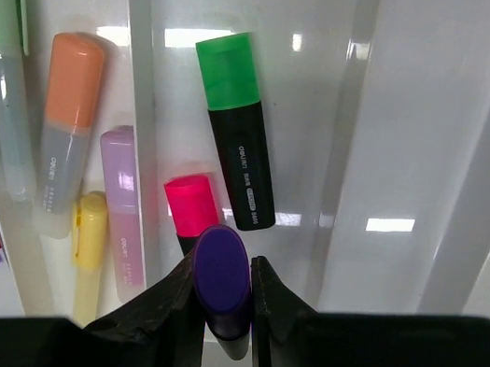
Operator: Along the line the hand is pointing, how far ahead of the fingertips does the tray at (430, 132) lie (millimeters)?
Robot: Still 82 mm.
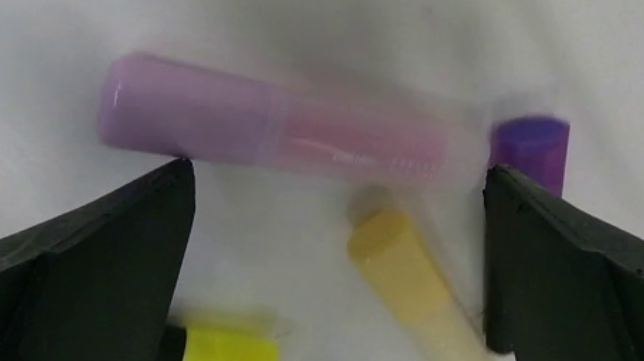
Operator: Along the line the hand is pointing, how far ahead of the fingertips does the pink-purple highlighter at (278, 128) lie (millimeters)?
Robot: Still 10 mm.
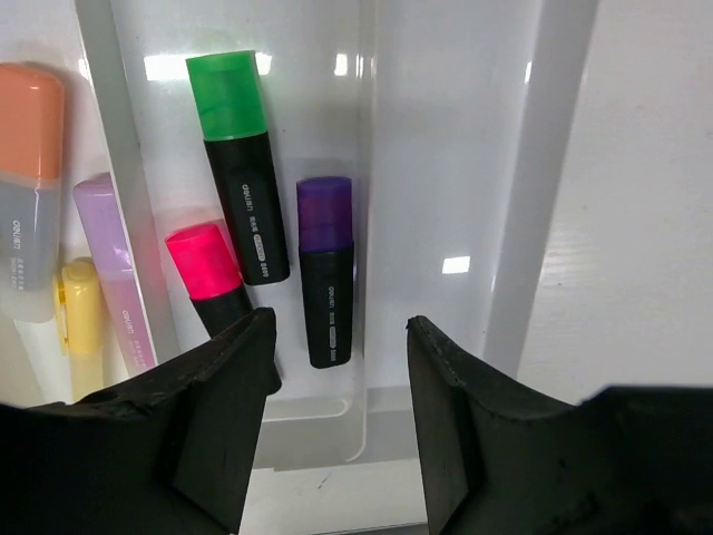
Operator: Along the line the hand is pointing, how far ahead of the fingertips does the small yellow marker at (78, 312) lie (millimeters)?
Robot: Still 31 mm.
